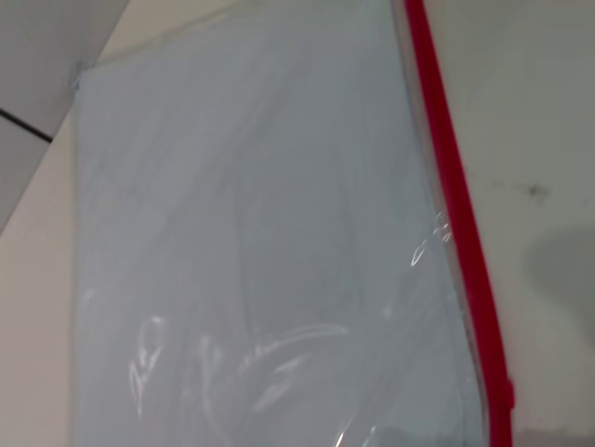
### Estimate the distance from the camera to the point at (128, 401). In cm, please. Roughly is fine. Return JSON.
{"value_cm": 30}

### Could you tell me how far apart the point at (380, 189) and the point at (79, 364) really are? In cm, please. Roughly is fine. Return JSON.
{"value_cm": 20}

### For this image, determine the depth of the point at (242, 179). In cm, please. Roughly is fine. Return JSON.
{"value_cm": 31}

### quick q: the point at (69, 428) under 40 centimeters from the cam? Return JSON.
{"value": true}

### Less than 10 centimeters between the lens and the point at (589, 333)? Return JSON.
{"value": false}

